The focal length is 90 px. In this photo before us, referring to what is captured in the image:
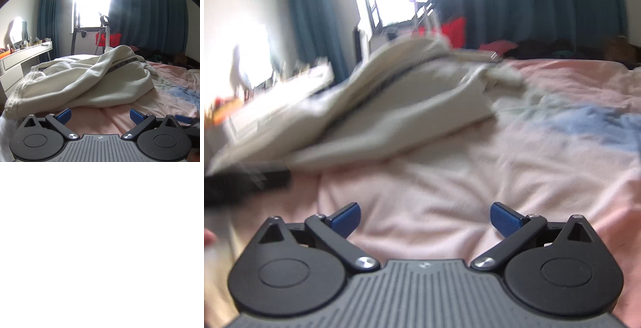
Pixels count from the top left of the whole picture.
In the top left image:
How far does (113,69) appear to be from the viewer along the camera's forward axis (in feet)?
1.127

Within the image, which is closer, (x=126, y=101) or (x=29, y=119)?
(x=29, y=119)

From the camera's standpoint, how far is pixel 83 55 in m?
0.622

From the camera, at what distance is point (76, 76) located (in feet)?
0.945

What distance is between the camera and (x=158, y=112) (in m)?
0.242

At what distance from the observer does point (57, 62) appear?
0.371m

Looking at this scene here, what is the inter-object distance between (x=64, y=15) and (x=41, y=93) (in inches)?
80.56

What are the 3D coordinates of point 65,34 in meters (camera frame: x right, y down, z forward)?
(-0.744, -1.086, 1.607)

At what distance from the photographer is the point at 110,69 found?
34.1 centimetres

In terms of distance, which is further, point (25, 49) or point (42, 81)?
point (25, 49)

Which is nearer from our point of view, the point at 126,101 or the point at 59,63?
the point at 126,101

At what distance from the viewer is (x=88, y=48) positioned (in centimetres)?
170.7

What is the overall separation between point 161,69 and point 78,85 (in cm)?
56.6

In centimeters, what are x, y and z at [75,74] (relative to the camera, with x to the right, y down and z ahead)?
(-8.3, -3.9, 29.1)

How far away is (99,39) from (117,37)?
0.845ft

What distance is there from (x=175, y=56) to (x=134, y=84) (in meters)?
1.749

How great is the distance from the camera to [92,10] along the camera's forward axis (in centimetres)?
141.0

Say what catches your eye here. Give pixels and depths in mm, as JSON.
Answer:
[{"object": "pink bedsheet", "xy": [125, 118], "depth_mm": 221}, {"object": "stand", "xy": [107, 28], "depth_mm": 1012}, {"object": "white vanity desk", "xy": [28, 54], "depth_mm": 927}]
